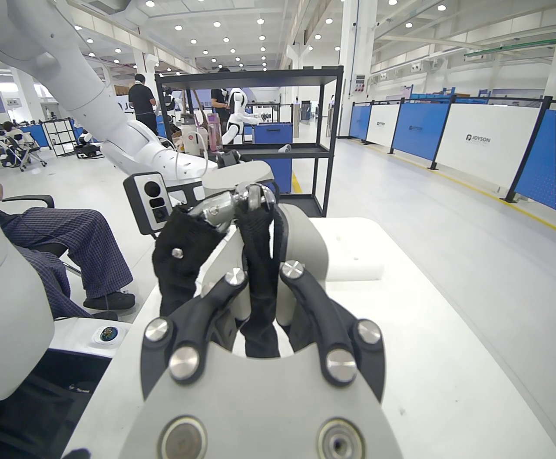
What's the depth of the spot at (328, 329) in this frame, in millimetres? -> About 69 millimetres from the camera.
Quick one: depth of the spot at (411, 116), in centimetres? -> About 351.5 centimetres.
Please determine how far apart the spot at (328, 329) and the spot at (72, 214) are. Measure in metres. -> Roughly 1.098 metres in a straight line.
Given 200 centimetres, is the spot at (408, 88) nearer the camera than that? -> no
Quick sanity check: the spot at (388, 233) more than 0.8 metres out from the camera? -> yes
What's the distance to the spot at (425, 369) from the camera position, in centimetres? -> Depth: 28.5 centimetres.
